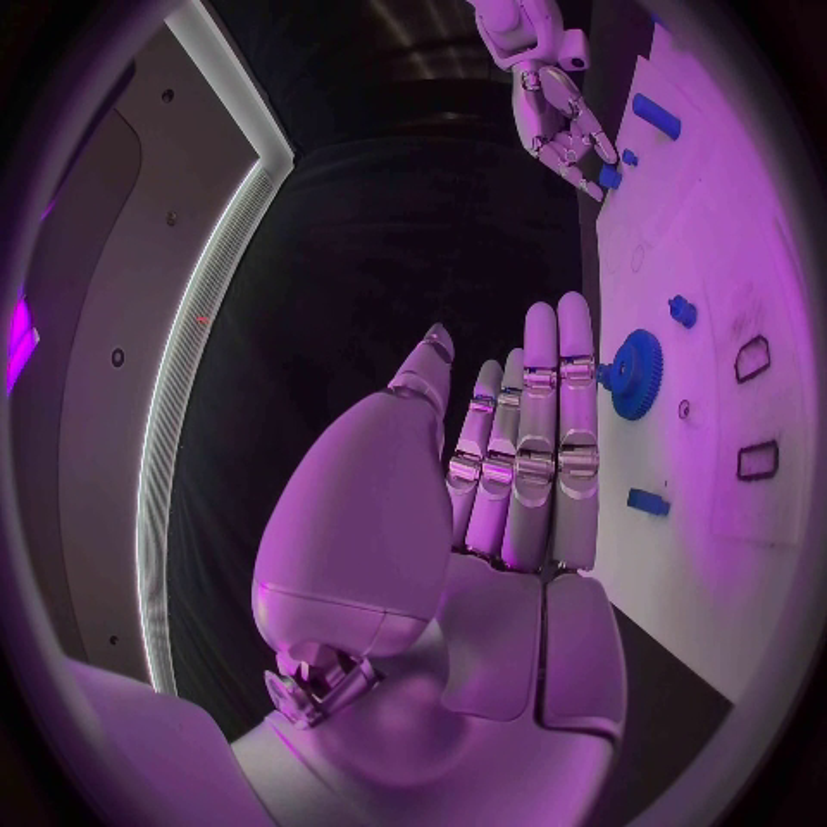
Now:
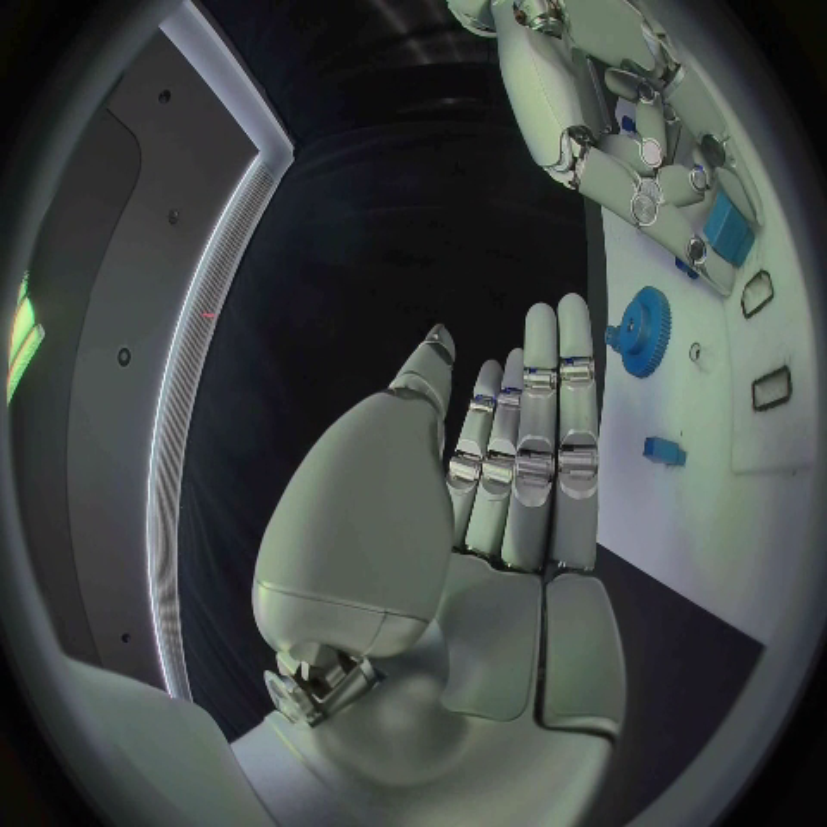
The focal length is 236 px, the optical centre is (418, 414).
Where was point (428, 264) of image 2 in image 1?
[423, 281]
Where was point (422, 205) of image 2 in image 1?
[420, 221]
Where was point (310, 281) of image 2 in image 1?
[306, 292]
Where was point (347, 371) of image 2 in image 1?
[339, 385]
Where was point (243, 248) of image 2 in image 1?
[241, 253]
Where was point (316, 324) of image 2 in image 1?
[309, 336]
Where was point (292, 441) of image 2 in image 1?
[283, 453]
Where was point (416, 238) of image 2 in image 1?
[411, 254]
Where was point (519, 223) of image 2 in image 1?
[516, 242]
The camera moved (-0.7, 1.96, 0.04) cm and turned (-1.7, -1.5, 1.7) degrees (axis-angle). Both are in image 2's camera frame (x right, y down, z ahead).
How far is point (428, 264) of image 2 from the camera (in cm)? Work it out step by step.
Match in image 1: (423, 281)
Lens distortion: too large to triangulate
Depth by eye ≈ 59.3 cm
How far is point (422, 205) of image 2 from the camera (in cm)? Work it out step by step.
Match in image 1: (420, 221)
Lens distortion: too large to triangulate
Depth by eye ≈ 62.0 cm
